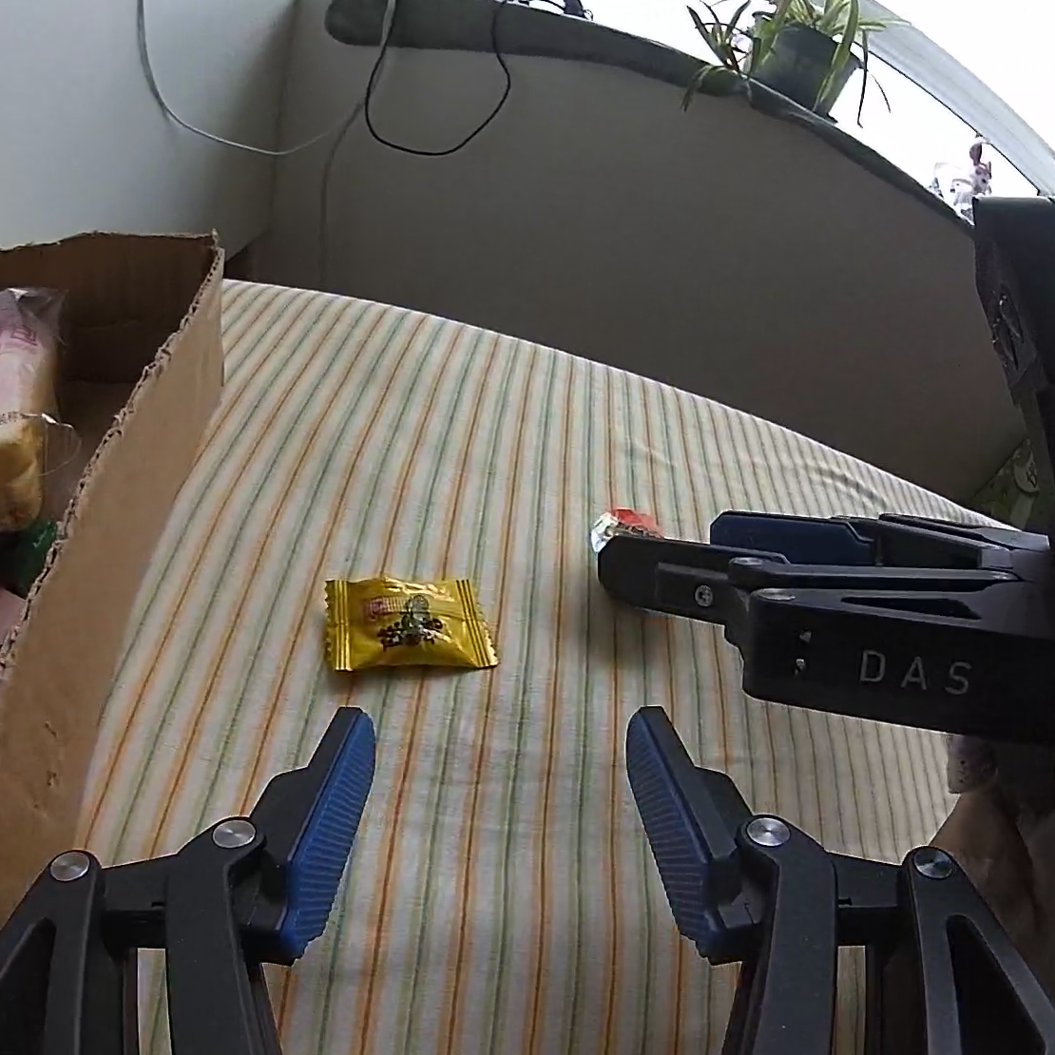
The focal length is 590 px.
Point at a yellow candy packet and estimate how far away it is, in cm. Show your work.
Pixel: (382, 621)
Opposite edges: (326, 624), (485, 622)
Span in pixels = √((485 − 326)² + (624 − 622)²) = 159 px
Physical span ≈ 4.5 cm
Depth = focal length × physical span ÷ span in pixels = 590 × 4.5 ÷ 159 = 16.7 cm
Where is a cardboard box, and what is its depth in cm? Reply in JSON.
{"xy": [140, 390], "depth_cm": 10.8}
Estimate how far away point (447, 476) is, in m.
0.203
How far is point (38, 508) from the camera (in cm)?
12.2
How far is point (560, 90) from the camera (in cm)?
43.3
